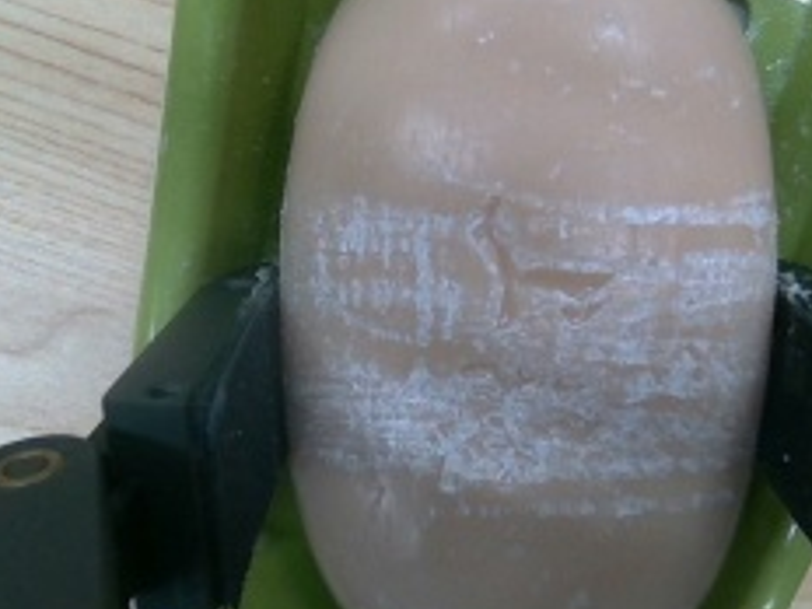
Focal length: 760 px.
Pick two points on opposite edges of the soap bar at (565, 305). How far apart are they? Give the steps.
Actual size ≈ 5.1 cm
Edge pixels: (285, 282), (766, 322)
Apparent size = √((766 − 285)² + (322 − 282)²) = 483 px
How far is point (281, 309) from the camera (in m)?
0.084
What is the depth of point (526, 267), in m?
0.072
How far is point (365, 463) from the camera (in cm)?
8.1
